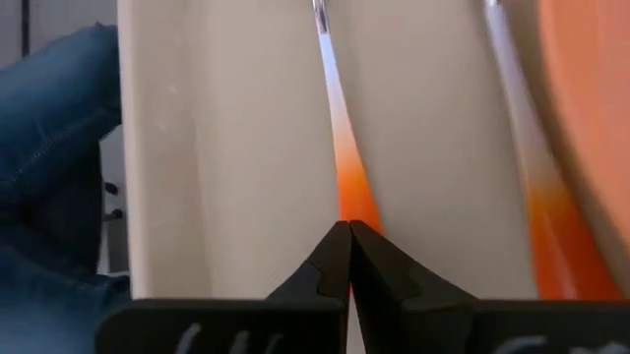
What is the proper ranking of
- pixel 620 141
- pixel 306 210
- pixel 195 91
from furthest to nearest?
pixel 195 91, pixel 306 210, pixel 620 141

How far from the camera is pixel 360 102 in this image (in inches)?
4.56

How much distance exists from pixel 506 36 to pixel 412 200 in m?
0.060

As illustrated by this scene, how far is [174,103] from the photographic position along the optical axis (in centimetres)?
13.8

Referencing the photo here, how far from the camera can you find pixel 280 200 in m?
0.124

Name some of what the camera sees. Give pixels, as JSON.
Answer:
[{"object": "person", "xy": [54, 147]}]

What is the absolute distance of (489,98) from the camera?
10.2 centimetres

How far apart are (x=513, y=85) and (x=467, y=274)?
0.203 feet

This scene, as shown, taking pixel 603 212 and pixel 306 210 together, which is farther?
pixel 306 210

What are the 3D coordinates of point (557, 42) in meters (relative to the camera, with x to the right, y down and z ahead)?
(0.070, -0.039, 0.091)

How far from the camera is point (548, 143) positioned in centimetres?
9.6

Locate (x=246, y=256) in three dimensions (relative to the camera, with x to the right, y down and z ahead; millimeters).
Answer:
(-27, 31, 128)

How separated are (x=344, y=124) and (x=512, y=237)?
6.6 centimetres

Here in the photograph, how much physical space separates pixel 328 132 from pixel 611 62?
8.5 centimetres

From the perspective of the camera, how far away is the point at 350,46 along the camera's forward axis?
0.118 m

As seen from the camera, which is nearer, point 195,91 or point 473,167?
point 473,167

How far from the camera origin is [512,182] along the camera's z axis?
0.324ft

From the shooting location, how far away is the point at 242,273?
12.8cm
